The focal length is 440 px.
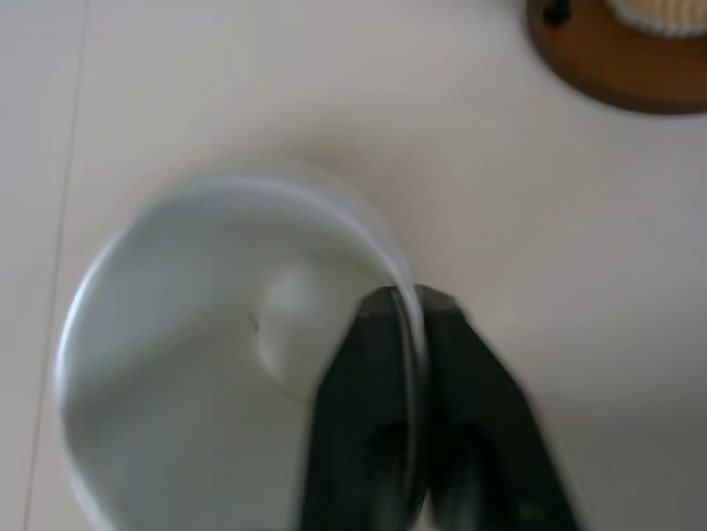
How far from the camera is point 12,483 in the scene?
19.9cm

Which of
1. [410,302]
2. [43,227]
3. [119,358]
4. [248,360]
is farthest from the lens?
[43,227]

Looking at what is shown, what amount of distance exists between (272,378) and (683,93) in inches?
6.84

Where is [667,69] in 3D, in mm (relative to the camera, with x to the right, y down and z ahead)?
(112, -71, 154)

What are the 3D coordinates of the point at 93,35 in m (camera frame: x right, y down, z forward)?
(-0.147, -0.130, 0.242)

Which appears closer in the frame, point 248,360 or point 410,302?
point 410,302

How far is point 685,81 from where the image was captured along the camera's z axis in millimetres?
152

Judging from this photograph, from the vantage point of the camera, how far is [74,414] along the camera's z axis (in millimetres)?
93

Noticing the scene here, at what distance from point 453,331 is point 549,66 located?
0.15 metres

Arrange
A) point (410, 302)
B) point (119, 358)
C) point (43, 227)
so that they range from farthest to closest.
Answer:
point (43, 227) → point (119, 358) → point (410, 302)

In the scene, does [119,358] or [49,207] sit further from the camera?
[49,207]

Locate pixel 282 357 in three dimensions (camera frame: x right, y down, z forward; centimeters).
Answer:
(-2.4, 3.1, 14.8)

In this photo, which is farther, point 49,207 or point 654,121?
point 49,207

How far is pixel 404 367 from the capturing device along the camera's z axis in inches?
2.59

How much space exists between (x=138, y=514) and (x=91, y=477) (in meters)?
0.01

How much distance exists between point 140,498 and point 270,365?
0.06 meters

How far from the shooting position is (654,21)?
158 mm

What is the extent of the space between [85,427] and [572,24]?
20.3 centimetres

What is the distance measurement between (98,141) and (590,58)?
0.23 m

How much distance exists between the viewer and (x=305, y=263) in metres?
0.14

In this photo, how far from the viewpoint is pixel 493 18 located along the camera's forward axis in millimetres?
180

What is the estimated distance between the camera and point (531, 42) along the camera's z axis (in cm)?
17.4

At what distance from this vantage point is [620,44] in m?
0.16
